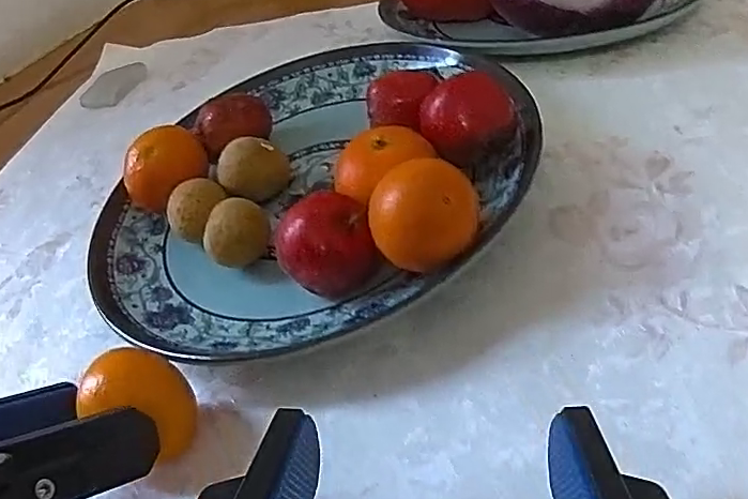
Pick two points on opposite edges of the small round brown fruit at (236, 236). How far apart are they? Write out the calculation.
Real size: about 2.3 cm
Endpoints: (227, 266), (249, 200)
Size in pixels = sqrt((249 - 227)^2 + (266 - 200)^2) = 70 px
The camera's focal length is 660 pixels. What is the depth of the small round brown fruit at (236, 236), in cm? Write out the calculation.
Depth = focal length * real size / size in pixels = 660 * 2.3 / 70 = 21.7 cm
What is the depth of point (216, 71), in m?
0.366
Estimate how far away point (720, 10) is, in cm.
29.3
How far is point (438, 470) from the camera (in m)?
0.158
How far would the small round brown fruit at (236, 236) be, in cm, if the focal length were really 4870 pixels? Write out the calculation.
Depth = focal length * real size / size in pixels = 4870 * 2.3 / 70 = 160.0 cm
